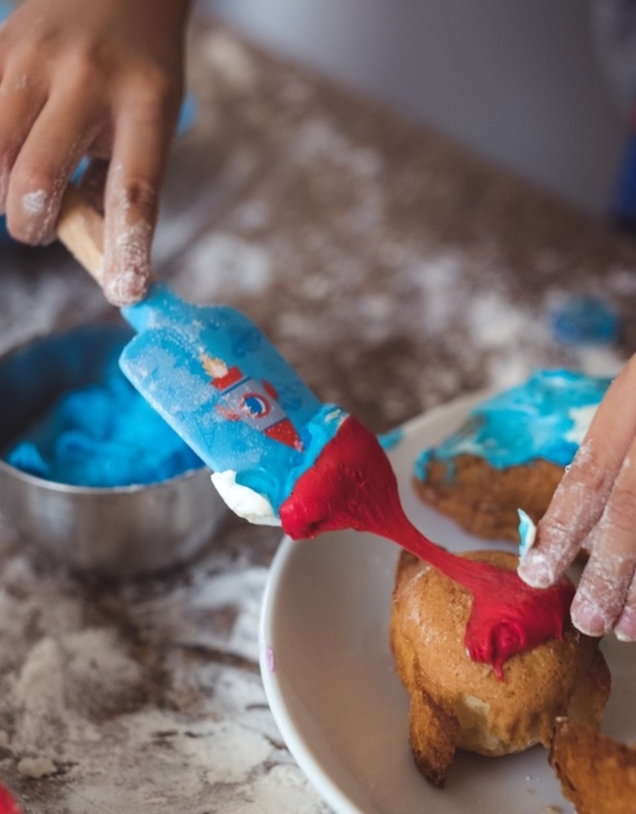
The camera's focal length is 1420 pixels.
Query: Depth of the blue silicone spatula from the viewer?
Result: About 41.6cm.
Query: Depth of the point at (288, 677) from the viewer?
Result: About 41.4cm.
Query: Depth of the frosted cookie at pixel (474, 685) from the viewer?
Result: About 39.6cm.
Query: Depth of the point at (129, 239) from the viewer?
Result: About 43.6cm.
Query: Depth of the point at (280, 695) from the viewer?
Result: About 40.5cm.
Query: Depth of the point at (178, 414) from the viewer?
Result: About 40.8cm.
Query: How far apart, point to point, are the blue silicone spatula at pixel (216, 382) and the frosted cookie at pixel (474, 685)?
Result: About 11.4cm.
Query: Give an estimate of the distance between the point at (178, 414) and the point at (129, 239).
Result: About 6.2cm.
